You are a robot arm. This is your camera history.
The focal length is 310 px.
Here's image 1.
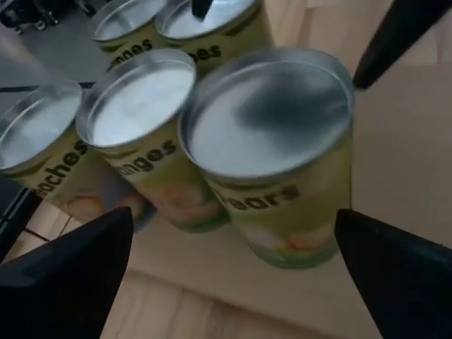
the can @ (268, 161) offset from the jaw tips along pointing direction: 0.6 centimeters
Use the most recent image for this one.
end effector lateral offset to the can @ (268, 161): Right: 0.9 centimeters
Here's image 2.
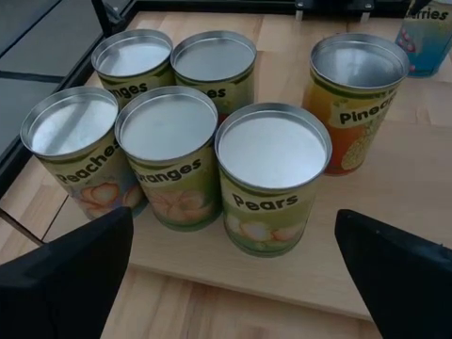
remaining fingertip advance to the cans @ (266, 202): 6.4 centimeters
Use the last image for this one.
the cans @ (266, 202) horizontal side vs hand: Right
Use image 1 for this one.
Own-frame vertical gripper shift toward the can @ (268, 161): Up
